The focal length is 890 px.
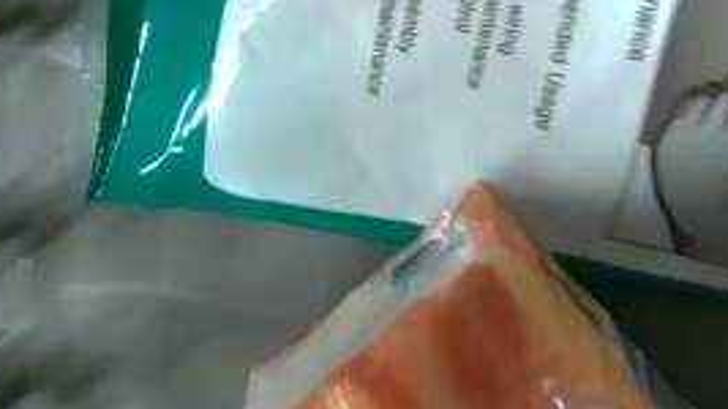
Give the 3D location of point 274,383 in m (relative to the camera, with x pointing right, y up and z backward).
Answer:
(-0.013, -0.028, -0.140)

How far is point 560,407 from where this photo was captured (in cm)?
12.2

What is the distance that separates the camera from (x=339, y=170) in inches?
5.35

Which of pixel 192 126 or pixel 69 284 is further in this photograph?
pixel 69 284

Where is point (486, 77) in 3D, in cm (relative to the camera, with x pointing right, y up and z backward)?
(1.8, 1.8, -12.7)

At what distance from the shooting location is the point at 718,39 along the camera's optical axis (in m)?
0.122

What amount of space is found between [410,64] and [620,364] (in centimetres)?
5.3

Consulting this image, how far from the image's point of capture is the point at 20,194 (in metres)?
0.152

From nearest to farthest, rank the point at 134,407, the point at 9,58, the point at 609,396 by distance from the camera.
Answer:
the point at 609,396, the point at 9,58, the point at 134,407

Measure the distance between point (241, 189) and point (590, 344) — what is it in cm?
5.7

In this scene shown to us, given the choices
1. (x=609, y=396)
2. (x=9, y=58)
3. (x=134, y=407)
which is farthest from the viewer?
(x=134, y=407)

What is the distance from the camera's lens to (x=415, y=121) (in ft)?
0.431

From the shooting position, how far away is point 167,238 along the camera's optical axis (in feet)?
0.505

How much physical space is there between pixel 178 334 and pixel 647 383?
0.264 feet

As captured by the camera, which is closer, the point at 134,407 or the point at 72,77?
the point at 72,77

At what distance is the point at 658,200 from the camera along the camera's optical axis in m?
0.131

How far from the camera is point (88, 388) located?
0.165 metres

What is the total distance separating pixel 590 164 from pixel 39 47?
8.5 cm

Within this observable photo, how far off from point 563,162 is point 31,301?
3.65 inches

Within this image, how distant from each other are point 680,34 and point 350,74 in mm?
48

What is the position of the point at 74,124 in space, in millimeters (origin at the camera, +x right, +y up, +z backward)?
(-45, 13, -147)

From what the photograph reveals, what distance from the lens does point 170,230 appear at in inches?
6.03

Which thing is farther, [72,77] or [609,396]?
[72,77]
